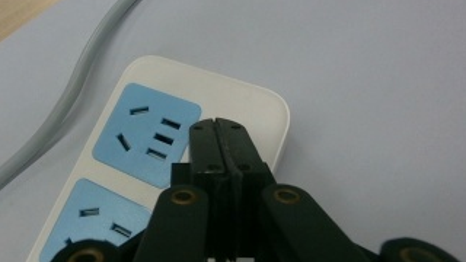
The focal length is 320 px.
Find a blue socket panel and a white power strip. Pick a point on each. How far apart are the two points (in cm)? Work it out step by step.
Blue socket panel: at (146, 136), depth ≈ 12.1 cm
White power strip: at (259, 105), depth ≈ 11.6 cm
Difference in the image plane ≈ 4.4 cm
Depth difference = 12.1 − 11.6 = 0.5 cm
Total distance = √(difference in the image plane² + depth difference²) = √(4.4² + 0.5²) = 4.4 cm
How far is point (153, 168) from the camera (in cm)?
11.6
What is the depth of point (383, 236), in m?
0.119
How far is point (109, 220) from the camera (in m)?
0.113
